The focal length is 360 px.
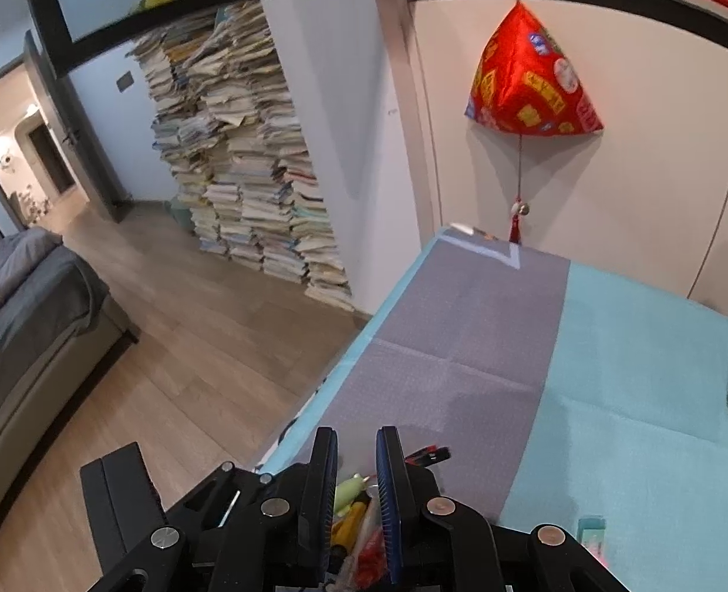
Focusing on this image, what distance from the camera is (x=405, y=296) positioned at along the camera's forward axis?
1.241ft

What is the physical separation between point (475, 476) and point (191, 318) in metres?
1.27

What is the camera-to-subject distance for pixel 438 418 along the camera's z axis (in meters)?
0.27

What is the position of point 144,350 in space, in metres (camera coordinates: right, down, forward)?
(-0.844, 0.187, 1.195)

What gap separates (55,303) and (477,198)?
1296 mm

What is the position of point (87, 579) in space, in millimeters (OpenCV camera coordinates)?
(-815, 786, 564)

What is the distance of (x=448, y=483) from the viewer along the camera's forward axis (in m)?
0.23

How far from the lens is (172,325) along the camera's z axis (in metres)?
1.26

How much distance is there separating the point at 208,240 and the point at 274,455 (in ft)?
4.58

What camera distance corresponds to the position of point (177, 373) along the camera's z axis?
3.524ft

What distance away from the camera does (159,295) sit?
144.9 cm

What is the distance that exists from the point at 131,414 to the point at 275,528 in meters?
1.23

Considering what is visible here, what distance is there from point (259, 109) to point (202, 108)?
297 millimetres

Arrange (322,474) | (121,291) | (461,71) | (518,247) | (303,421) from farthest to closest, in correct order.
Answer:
(121,291)
(461,71)
(518,247)
(303,421)
(322,474)

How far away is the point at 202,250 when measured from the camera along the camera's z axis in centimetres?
161.2

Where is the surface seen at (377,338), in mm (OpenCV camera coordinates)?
(13, 41, 345)

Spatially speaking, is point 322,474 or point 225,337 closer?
point 322,474

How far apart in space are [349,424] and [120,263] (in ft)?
7.12

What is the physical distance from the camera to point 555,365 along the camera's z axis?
284mm

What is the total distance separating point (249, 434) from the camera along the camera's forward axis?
2.846 feet

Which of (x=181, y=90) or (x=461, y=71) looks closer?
(x=461, y=71)

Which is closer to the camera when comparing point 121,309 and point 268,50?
point 268,50

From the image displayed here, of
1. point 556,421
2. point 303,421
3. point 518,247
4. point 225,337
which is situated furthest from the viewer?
point 225,337
